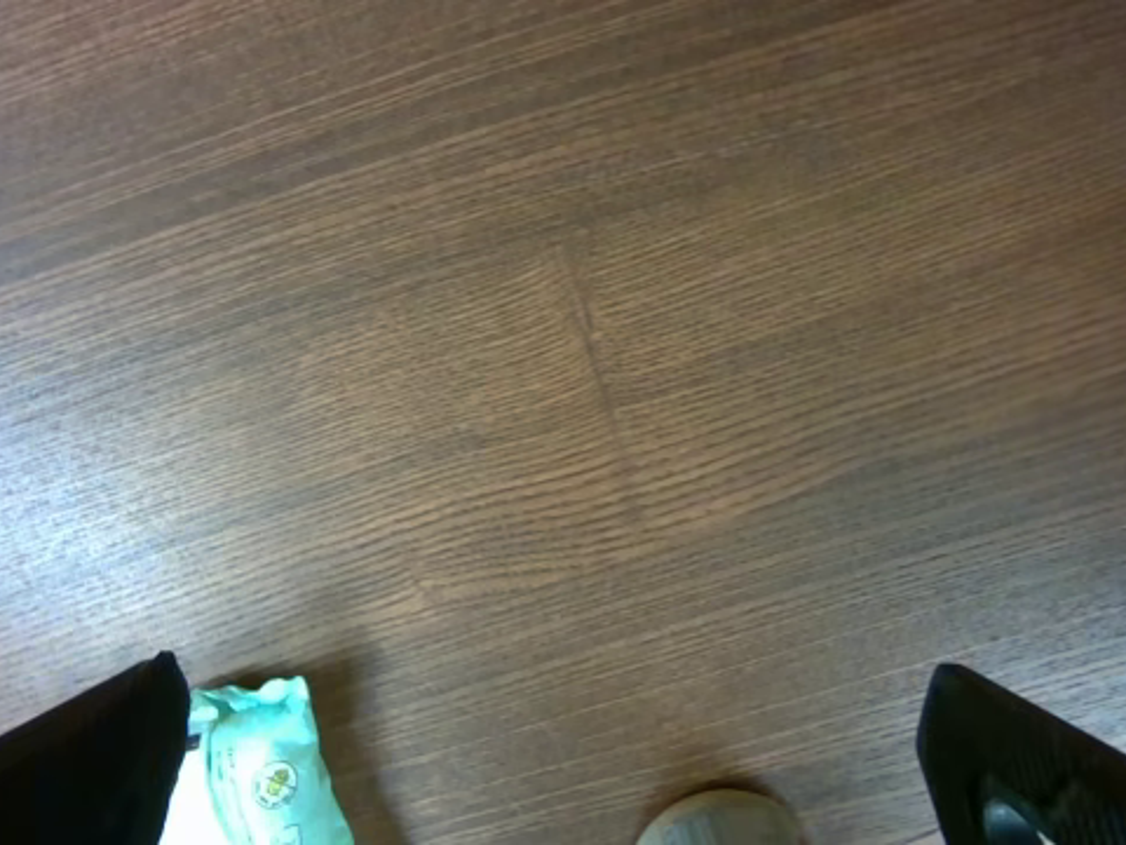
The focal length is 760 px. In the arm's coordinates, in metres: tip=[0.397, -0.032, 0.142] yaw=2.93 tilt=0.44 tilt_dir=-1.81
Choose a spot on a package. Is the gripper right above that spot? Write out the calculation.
Package: pixel (249, 799)
Going straight down, the gripper lands at: (548, 535)
Error right in the image ≈ -0.084 m
Error up in the image ≈ -0.070 m
Image right, in the arm's axes = (cos(yaw), sin(yaw)) = (cos(2.93), sin(2.93)) = (-0.978, 0.210)
Image up, in the arm's axes = (-sin(yaw), cos(yaw)) = (-0.210, -0.978)
Move = error right · image right + error up · image up = -0.084 · (-0.978, 0.210) + (-0.070) · (-0.210, -0.978) = (0.097, 0.051) m
Target = tip + move = (0.397, -0.032) + (0.097, 0.051) = (0.494, 0.019) m
Distance to move = √(0.097² + 0.051²) = 0.110 m
Lined up (within 0.02 m)? 0.110 ≥ 0.02, so no
